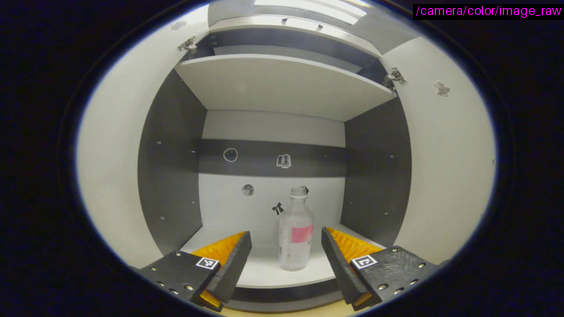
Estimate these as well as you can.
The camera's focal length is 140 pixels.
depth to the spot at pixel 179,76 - 192 mm
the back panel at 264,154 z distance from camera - 423 mm
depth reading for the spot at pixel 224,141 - 403 mm
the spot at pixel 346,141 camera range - 484 mm
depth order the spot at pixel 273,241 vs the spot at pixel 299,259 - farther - the spot at pixel 273,241
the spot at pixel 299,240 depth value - 204 mm
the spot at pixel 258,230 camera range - 417 mm
